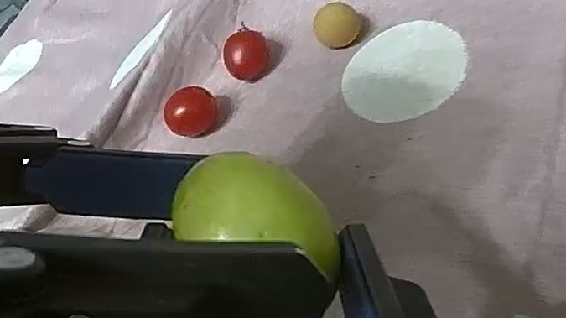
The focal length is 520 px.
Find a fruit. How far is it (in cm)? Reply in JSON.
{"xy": [253, 211], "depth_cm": 10.5}
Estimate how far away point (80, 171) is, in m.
0.132
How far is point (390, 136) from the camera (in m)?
0.240
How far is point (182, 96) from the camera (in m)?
0.291
